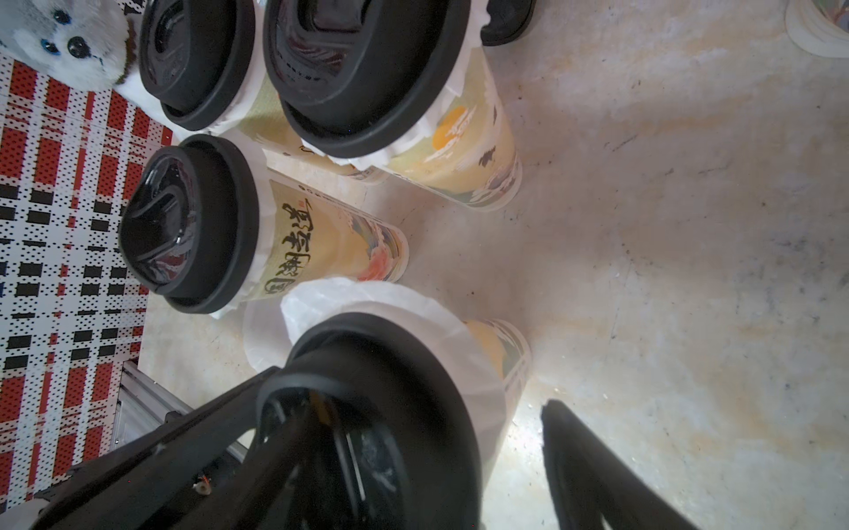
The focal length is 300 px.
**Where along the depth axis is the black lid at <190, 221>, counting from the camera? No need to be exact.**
13 cm.

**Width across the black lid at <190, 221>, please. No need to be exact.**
7 cm.

